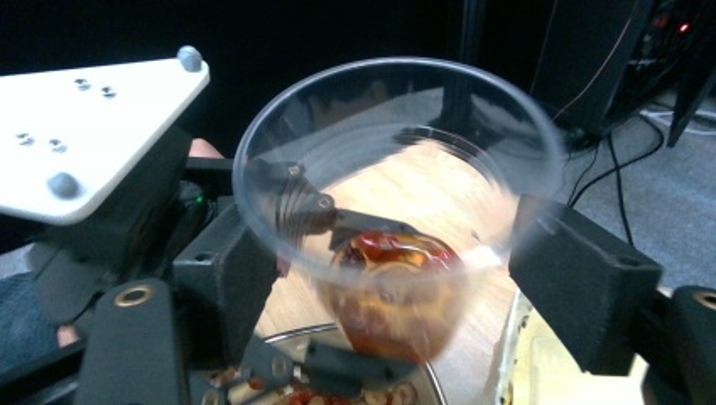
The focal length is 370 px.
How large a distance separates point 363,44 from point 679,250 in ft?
3.974

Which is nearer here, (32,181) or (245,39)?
(32,181)

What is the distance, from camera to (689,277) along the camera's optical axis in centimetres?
103.8

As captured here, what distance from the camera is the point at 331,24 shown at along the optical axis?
1.204 m

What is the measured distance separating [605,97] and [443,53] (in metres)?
0.618

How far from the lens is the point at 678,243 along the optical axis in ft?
3.685

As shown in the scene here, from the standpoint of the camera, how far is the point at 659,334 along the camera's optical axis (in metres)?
0.063

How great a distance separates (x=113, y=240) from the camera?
11.3cm

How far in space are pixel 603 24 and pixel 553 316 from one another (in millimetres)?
1362

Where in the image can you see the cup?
[397, 169]

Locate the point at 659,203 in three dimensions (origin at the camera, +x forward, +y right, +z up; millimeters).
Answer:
(1247, 1034, -4)

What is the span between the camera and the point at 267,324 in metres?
0.393

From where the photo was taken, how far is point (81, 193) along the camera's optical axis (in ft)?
0.300

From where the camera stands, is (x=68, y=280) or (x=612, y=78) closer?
(x=68, y=280)

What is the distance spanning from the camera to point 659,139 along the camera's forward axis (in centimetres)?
147.9

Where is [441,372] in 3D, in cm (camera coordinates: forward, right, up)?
(33.8, 7.8, -15.7)

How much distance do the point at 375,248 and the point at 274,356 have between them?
0.180ft

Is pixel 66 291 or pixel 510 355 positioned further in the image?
pixel 510 355
